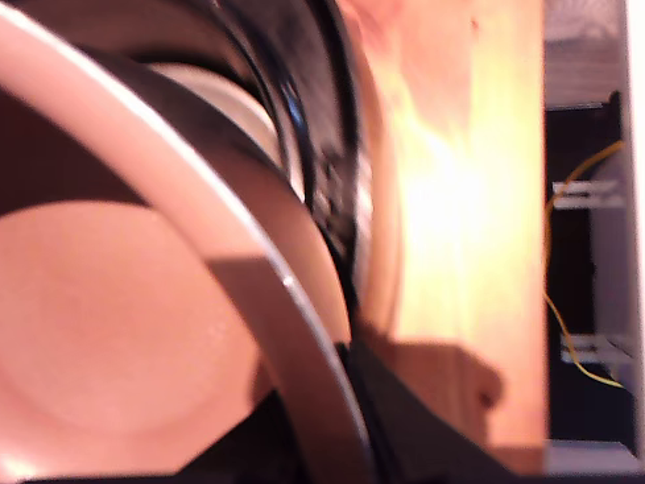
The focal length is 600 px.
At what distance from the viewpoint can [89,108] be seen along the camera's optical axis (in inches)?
2.98

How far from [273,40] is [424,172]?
0.185 meters

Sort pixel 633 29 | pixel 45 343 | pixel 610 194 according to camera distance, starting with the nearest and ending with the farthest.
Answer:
pixel 45 343
pixel 633 29
pixel 610 194

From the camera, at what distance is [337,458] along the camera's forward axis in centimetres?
8.8

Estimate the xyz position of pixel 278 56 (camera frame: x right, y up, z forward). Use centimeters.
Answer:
(-1.5, 6.5, 20.7)

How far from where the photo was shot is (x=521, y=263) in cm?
36.5

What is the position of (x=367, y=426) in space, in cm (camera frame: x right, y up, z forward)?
(0.7, -3.0, 9.7)

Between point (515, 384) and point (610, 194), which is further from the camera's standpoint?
point (610, 194)

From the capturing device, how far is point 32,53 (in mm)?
74

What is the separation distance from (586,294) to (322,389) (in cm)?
97.7

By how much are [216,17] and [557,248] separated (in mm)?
881

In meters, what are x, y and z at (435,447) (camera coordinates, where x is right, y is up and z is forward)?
(0.016, -0.029, 0.086)

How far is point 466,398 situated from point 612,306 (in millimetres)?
585

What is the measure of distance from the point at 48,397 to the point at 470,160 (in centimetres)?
27.9

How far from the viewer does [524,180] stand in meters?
0.366

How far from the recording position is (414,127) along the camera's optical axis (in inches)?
14.79

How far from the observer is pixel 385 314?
14.66 inches

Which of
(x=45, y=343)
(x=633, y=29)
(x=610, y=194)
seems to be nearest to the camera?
(x=45, y=343)

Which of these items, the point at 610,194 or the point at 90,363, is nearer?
the point at 90,363

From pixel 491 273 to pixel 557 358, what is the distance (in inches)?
27.59

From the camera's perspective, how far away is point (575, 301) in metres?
0.968

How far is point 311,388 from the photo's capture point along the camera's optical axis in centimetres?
8.5
